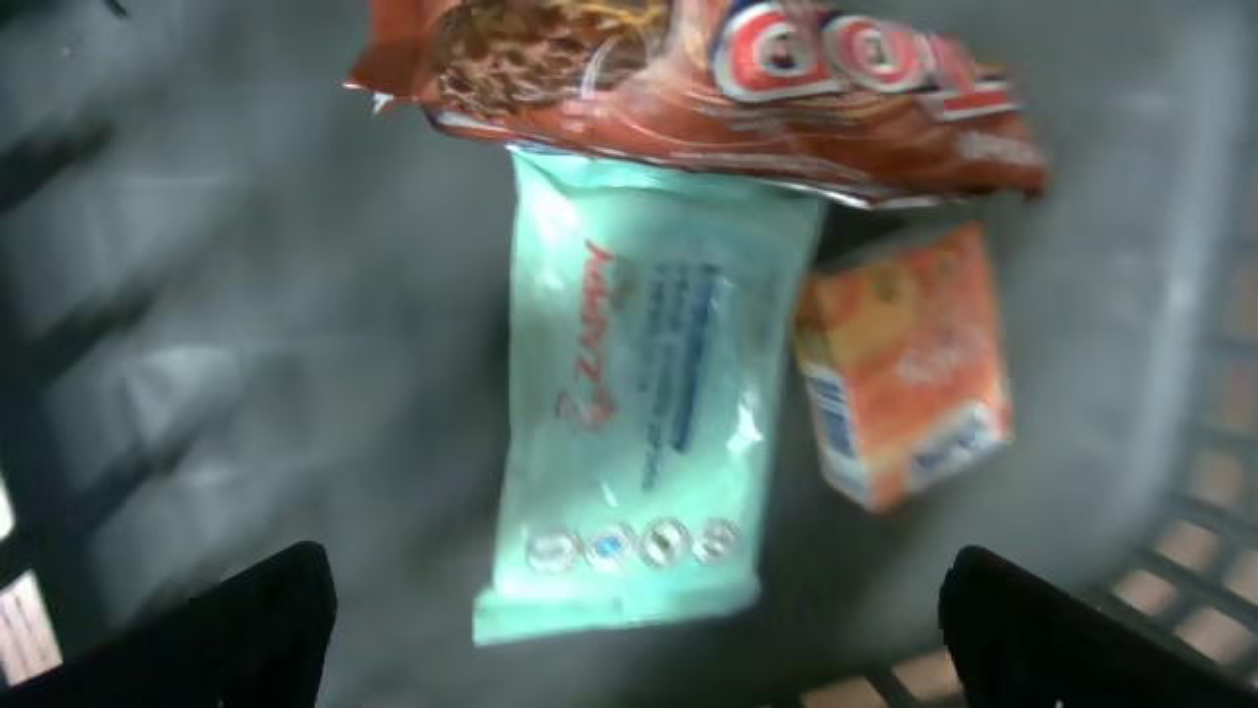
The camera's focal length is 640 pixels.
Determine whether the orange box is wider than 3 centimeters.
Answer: Yes.
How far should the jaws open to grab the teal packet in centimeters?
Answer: 7.2
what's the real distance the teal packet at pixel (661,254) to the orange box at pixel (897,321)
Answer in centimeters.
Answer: 6.7
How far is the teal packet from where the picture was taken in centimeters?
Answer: 15.7
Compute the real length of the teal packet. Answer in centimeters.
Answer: 12.4
